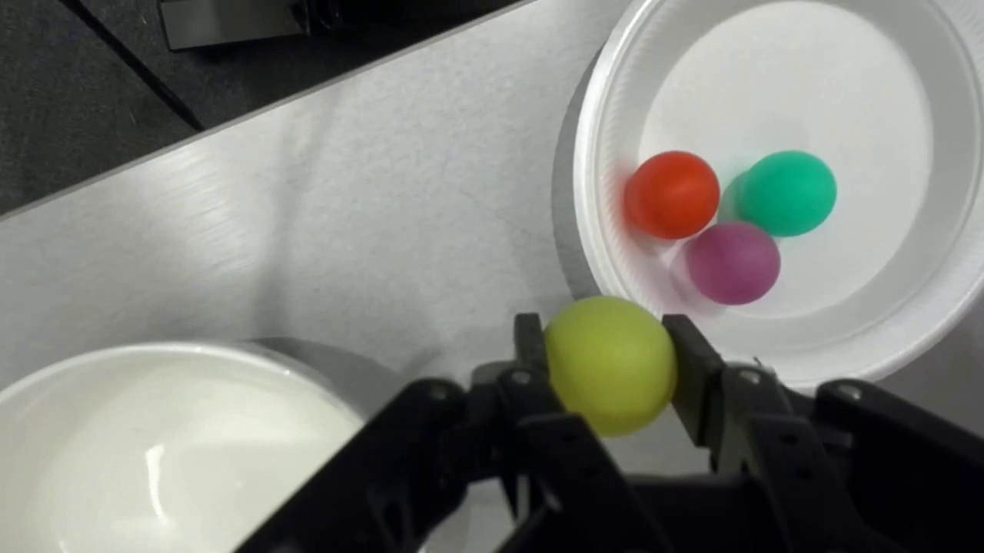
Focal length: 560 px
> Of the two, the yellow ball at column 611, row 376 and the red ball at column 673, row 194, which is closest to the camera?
The yellow ball.
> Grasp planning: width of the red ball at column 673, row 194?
About 4.4 cm.
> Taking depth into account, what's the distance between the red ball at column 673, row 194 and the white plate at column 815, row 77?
About 10.8 cm.
